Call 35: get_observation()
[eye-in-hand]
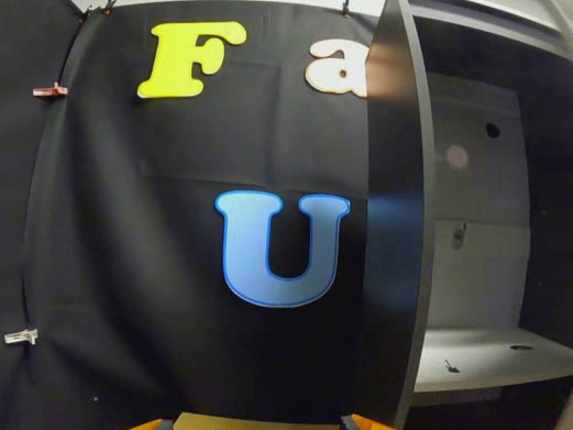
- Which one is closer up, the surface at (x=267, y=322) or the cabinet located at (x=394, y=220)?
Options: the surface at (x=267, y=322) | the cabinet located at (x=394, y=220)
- the cabinet located at (x=394, y=220)
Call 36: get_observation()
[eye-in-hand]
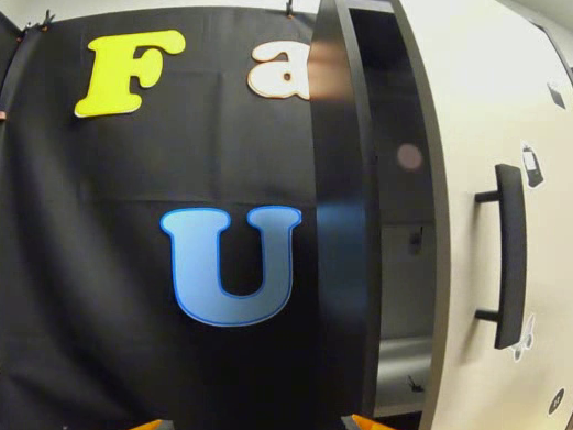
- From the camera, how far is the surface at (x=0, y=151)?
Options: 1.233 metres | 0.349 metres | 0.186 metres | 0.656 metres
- 0.656 metres
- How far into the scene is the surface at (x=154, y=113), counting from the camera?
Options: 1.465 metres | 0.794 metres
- 0.794 metres
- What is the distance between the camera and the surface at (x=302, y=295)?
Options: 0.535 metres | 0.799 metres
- 0.799 metres
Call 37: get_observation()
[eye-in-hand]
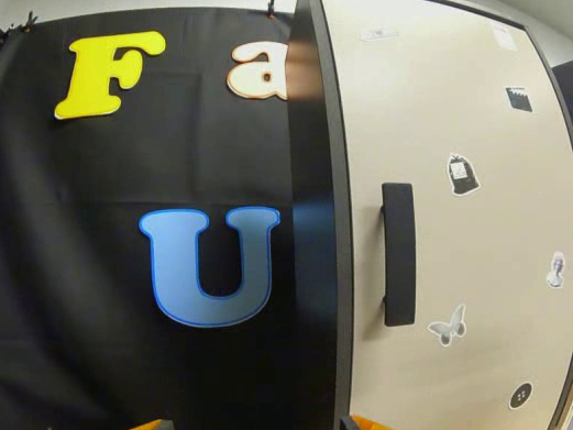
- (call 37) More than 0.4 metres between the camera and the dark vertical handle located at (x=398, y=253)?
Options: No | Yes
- No
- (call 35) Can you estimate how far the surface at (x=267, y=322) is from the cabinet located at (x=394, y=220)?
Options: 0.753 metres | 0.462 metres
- 0.462 metres
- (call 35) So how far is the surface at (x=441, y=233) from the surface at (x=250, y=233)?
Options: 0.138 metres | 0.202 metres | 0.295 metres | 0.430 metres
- 0.430 metres
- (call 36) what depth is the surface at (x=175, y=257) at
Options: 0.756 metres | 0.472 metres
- 0.756 metres
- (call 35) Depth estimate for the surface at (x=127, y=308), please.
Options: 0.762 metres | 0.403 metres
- 0.762 metres
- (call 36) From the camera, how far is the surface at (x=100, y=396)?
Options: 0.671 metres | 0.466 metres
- 0.671 metres
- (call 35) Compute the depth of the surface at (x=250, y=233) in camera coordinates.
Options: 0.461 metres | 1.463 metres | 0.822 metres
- 0.822 metres
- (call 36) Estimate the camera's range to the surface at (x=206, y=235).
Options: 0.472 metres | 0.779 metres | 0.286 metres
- 0.779 metres
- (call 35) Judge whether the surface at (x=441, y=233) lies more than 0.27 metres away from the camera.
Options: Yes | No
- Yes
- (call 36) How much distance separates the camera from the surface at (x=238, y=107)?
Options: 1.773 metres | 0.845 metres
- 0.845 metres
